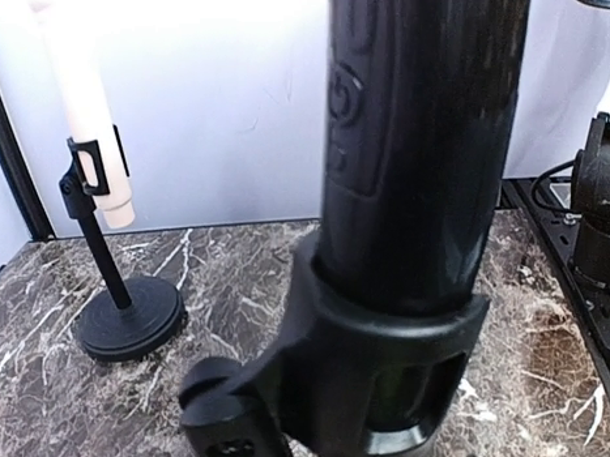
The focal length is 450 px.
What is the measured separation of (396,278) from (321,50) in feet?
1.573

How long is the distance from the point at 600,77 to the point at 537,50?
0.328ft

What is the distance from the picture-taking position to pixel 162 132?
0.580m

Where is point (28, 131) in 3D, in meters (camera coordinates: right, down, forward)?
(-0.428, -0.158, 0.596)

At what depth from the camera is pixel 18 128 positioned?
594 millimetres

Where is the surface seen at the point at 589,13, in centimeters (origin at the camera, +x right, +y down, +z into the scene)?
(34.9, -26.8, 43.2)

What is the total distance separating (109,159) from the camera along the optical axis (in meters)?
0.307

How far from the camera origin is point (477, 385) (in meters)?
0.300

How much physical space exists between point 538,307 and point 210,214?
0.455 metres

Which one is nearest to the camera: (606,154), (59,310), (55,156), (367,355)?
(367,355)

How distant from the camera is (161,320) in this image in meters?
0.389

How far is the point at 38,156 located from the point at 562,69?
75.8 cm

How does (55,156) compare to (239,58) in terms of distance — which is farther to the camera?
(55,156)

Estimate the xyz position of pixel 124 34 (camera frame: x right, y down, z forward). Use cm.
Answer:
(-22.9, -25.3, 51.0)

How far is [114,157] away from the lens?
12.22 inches

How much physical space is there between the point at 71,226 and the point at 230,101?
14.18 inches

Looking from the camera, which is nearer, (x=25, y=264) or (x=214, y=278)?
(x=214, y=278)

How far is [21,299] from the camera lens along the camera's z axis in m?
0.478

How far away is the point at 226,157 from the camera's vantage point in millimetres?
590

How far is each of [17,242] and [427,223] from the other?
2.446ft

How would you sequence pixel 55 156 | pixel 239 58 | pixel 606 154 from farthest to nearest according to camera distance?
pixel 55 156, pixel 239 58, pixel 606 154

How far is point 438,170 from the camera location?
0.068 metres
